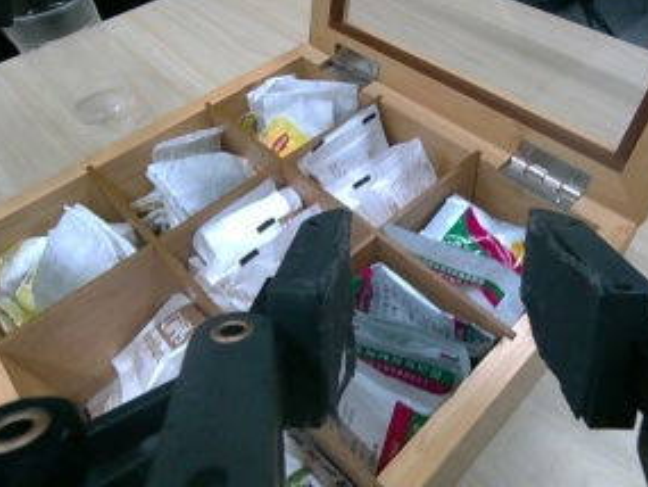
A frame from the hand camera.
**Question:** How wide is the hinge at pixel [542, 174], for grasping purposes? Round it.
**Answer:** 2 centimeters

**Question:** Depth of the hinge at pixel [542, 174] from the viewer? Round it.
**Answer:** 24 centimeters

